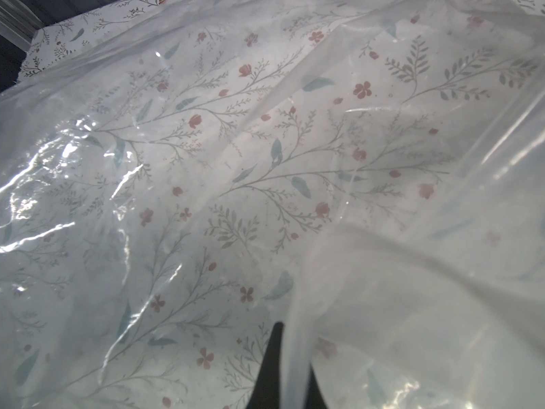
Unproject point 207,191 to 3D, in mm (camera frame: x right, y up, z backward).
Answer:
(-61, 11, -221)

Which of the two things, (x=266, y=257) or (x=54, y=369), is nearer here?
(x=266, y=257)

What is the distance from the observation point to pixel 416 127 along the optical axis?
17.8cm

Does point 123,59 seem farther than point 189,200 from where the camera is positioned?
Yes

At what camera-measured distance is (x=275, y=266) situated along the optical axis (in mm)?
183

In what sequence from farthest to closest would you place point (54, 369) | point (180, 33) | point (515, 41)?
point (180, 33) → point (54, 369) → point (515, 41)

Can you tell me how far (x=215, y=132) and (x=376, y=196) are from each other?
164 mm

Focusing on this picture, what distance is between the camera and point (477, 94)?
6.74 inches

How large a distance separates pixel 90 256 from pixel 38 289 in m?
0.07

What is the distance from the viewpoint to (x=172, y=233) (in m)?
0.22

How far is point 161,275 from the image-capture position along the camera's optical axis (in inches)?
8.32

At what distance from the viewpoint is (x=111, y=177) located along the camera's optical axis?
263mm

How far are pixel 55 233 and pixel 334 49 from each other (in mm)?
347

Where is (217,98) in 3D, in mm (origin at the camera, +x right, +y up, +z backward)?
(-58, 106, -249)

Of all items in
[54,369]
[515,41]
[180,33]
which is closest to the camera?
[515,41]

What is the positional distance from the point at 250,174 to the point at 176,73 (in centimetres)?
16.4

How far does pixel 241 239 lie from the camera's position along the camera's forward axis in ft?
0.65

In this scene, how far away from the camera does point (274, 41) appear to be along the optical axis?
0.808 ft

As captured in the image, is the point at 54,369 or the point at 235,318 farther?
the point at 54,369

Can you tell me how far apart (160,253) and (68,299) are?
0.11 metres

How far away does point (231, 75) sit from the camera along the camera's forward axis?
0.824 feet

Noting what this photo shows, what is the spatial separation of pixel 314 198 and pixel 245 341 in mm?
117

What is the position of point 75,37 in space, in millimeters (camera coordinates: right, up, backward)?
(-299, 238, -366)
